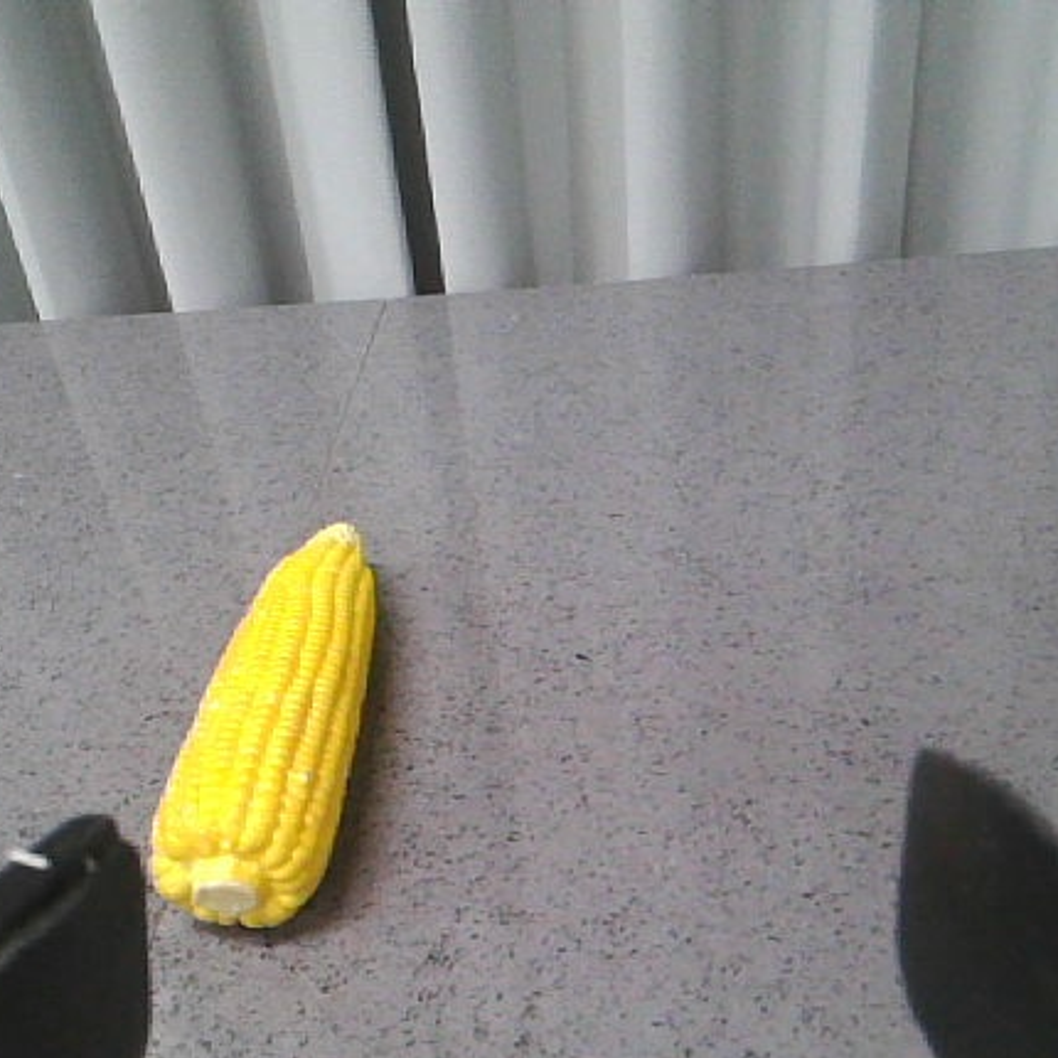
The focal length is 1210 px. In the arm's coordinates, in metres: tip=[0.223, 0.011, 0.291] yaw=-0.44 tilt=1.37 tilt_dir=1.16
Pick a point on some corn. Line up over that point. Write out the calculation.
Corn: pixel (249, 810)
Where the gripper would land: below the picture
Offset right in the picture ~ -0.093 m
Offset up in the picture ~ 0.160 m
Picture right, in the arm's axes = (cos(yaw), sin(yaw)) = (cos(-0.44), sin(-0.44)) = (0.905, -0.426)
Picture up, in the arm's axes = (-sin(yaw), cos(yaw)) = (0.426, 0.905)
Move = offset right * picture right + offset up * picture up = -0.093 * (0.905, -0.426) + 0.160 * (0.426, 0.905) = (-0.016, 0.184) m
New position = tip + move = (0.223, 0.011) + (-0.016, 0.184) = (0.207, 0.195) m
Distance to move = sqrt((-0.016)**2 + 0.184**2) = 0.185 m
Lined up before moving (within 0.02 m)? 0.185 >= 0.02, so no
